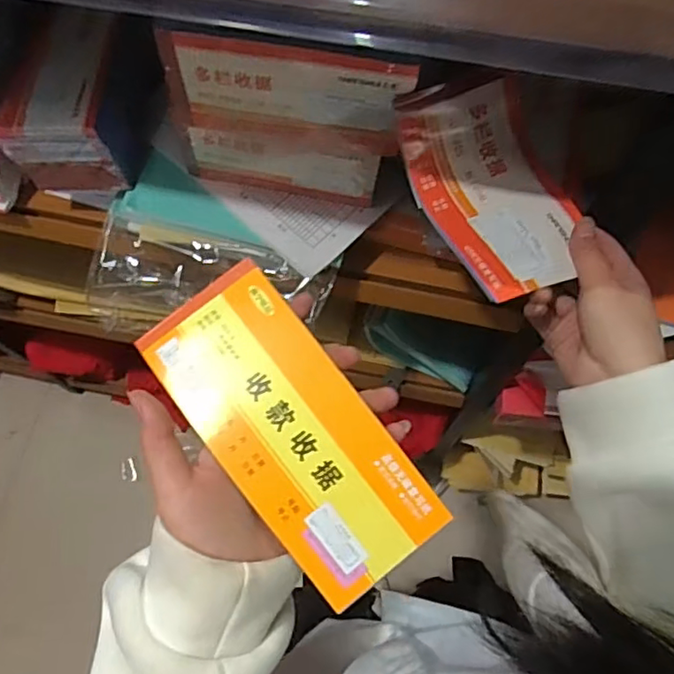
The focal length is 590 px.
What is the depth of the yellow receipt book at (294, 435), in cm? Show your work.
Edges: (187, 301), (396, 567)
Physical size: about 17.3 cm
Size in pixels = sqrt((396 - 187)^2 + (567 - 301)^2) = 338 px
Distance = focal length * physical size / size in pixels = 590 * 17.3 / 338 = 30.2 cm
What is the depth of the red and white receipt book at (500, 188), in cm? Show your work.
Edges: (438, 84), (538, 288)
Physical size: about 15.6 cm
Size in pixels = sqrt((538 - 438)^2 + (288 - 84)^2) = 227 px
Distance = focal length * physical size / size in pixels = 590 * 15.6 / 227 = 40.5 cm
